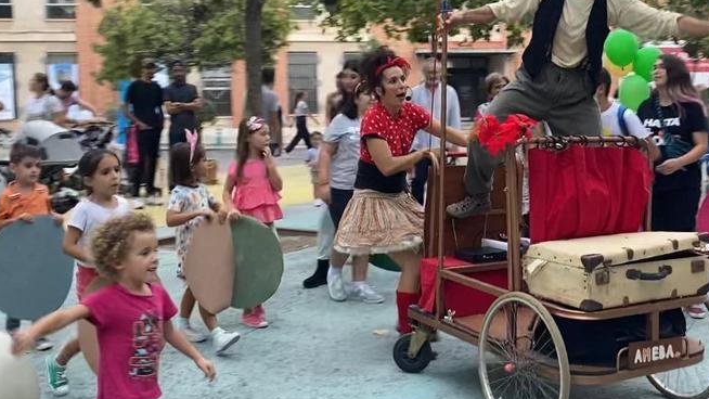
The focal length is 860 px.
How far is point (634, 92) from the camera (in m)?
7.605
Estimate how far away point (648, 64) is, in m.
7.566
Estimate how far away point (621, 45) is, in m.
7.180
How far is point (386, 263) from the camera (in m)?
6.070
